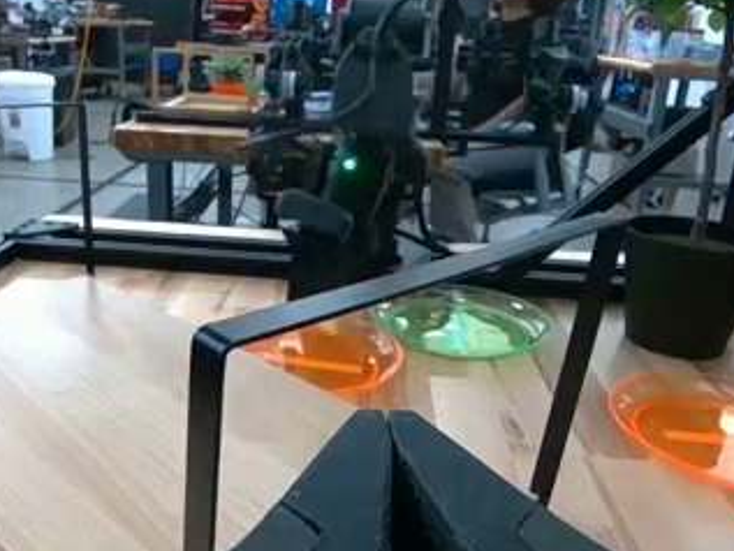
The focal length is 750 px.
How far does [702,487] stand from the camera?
45.5cm

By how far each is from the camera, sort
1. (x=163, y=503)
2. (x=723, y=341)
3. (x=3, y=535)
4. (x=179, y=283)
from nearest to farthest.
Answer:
1. (x=3, y=535)
2. (x=163, y=503)
3. (x=723, y=341)
4. (x=179, y=283)

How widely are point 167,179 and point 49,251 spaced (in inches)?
47.06

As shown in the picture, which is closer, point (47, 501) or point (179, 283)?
point (47, 501)

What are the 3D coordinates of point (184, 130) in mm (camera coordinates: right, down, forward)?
(-432, -338, 1755)

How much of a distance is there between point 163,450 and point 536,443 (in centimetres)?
24.6

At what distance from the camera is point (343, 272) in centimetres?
59.5

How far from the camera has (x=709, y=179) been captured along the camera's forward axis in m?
0.66

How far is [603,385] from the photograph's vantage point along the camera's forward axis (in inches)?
22.77

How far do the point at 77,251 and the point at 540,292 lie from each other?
18.67 inches

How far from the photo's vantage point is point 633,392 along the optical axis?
56.3 centimetres

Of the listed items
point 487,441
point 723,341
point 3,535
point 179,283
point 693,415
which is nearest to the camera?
point 3,535

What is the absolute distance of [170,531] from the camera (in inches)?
11.80

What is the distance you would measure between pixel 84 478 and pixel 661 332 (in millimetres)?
488

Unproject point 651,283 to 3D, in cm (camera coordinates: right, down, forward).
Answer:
(23.5, 0.7, 63.6)

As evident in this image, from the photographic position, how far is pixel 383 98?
544 millimetres

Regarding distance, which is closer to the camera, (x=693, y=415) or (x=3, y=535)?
(x=3, y=535)

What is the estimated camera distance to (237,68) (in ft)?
7.25

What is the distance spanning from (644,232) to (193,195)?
1.65 metres

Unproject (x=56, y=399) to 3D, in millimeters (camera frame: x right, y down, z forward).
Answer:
(-170, 68, 397)

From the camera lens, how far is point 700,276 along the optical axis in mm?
615

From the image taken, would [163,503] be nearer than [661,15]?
Yes

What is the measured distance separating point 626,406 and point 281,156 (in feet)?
1.06
